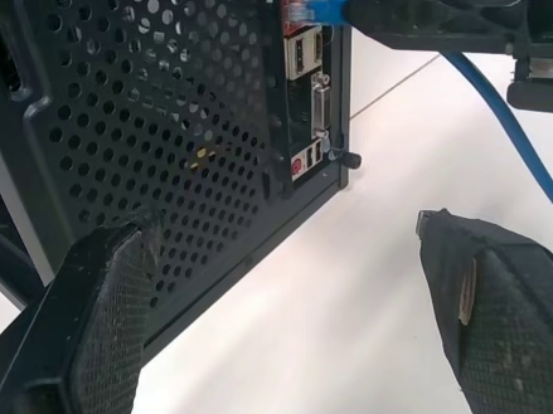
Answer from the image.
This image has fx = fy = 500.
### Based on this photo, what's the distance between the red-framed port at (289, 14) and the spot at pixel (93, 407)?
19.2 cm

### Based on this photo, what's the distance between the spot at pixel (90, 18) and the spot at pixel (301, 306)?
16.1 cm

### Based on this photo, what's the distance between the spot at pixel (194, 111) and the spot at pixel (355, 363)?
12.6 cm

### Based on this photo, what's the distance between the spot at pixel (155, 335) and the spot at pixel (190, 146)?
8.6 cm

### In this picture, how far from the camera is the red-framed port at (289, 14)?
21.8 cm

